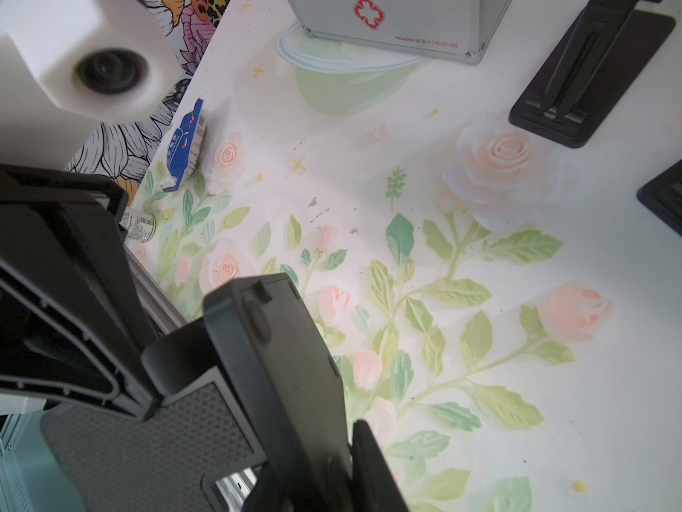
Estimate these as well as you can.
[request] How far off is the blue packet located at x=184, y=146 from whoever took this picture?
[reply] 431 millimetres.
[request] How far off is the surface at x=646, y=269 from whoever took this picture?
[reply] 242 millimetres.
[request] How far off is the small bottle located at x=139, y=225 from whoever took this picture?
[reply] 468 millimetres.
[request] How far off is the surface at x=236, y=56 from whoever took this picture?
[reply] 483 millimetres.
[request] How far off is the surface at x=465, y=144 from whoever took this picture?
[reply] 314 millimetres.
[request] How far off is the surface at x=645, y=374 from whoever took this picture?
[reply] 231 millimetres.
